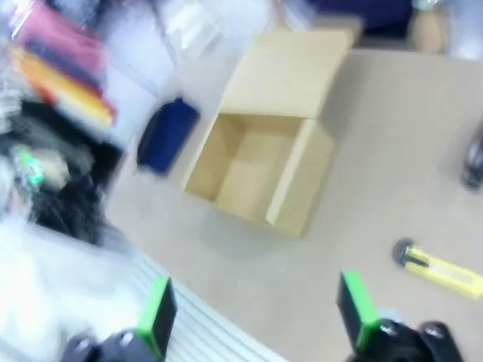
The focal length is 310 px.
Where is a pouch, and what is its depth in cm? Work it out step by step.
Location: (167, 133)
Endpoints: (147, 168), (185, 100)
Apparent span = sqrt((185 - 147)**2 + (168 - 100)**2) = 78 px
Actual span ~ 20.4 cm
Distance from the camera = focal length * actual span / apparent span = 310 * 20.4 / 78 = 81.1 cm
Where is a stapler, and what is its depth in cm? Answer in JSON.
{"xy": [481, 151], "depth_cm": 32.7}
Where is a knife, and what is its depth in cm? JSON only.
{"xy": [444, 270], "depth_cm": 35.1}
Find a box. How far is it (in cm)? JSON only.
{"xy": [265, 163], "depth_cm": 61.1}
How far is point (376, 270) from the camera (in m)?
0.416
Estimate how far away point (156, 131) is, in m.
0.784
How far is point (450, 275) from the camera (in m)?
0.344
